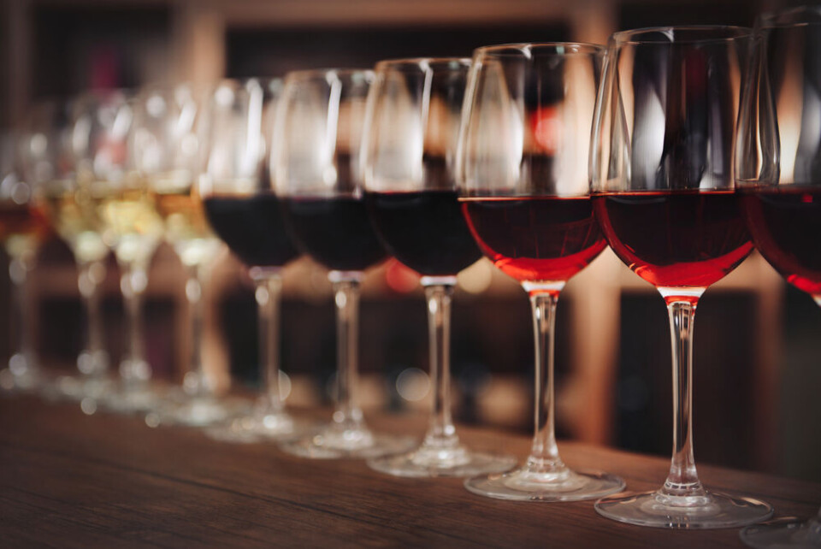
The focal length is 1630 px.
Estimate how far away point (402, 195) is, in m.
0.83
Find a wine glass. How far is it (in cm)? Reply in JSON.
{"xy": [672, 218], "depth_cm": 70.2}
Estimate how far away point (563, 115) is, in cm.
76.3
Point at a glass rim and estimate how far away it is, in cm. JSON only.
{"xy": [685, 28], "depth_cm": 69.8}
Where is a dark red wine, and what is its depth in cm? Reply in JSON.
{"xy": [675, 235], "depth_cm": 70.5}
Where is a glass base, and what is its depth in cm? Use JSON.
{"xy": [684, 510], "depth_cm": 69.9}
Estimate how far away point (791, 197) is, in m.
0.65
